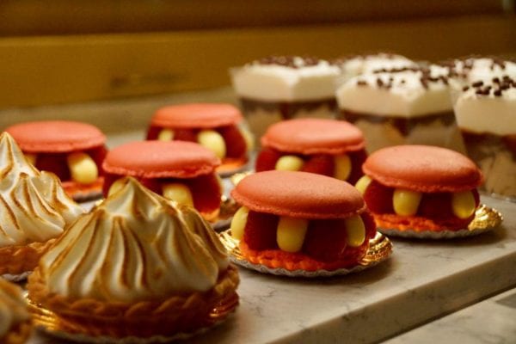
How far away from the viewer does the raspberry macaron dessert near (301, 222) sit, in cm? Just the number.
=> 61.2
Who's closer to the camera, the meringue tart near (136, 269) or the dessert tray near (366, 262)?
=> meringue tart
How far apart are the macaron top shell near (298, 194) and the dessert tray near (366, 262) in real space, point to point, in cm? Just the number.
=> 5.0
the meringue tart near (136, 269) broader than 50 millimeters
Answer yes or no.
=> Yes
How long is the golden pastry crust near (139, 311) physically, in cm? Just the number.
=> 8.6
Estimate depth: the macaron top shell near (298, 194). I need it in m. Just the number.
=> 0.610
